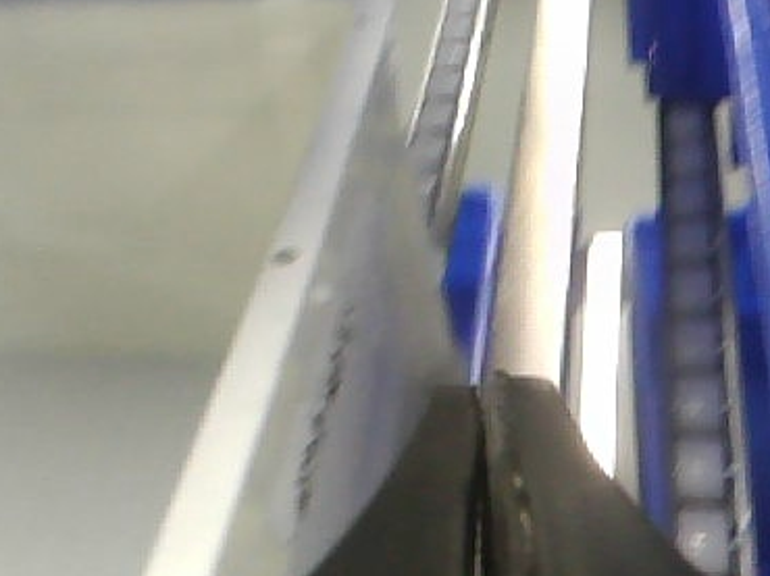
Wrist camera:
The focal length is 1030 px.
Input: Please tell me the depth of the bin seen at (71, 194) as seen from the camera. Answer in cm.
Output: 45 centimeters
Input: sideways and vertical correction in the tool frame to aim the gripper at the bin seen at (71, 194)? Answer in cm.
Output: 18 centimeters left and 10 centimeters down
